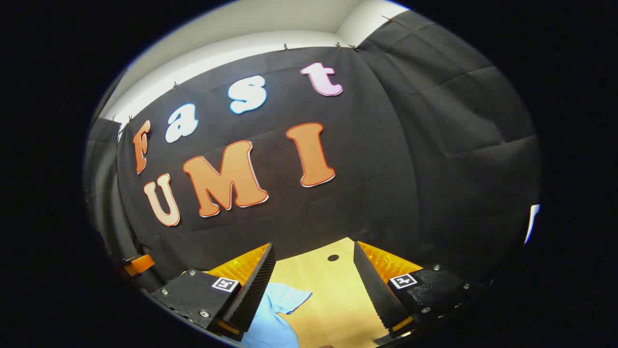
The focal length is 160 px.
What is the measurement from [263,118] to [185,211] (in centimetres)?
64.0

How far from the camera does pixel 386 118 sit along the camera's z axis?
659mm

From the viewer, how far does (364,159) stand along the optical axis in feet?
2.352

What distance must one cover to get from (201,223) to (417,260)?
122.1 cm

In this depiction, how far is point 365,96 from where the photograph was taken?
0.682 meters

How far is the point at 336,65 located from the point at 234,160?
2.705 feet

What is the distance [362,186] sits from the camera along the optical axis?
733 millimetres

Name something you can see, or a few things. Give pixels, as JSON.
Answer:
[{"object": "shirt", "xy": [277, 314]}]

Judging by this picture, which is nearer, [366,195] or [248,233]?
[248,233]

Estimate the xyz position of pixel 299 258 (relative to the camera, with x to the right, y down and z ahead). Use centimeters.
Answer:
(-5.2, 45.5, 67.6)

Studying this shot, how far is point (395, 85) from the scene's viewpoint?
1.951 feet

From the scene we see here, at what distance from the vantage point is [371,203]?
0.726 meters

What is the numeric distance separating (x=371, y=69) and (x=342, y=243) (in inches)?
44.73

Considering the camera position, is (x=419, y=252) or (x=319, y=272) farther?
(x=419, y=252)

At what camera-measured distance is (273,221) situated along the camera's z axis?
660 millimetres

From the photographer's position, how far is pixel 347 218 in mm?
730

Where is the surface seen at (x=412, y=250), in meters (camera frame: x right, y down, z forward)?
(0.601, 0.483, 0.672)

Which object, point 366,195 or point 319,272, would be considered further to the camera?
point 366,195
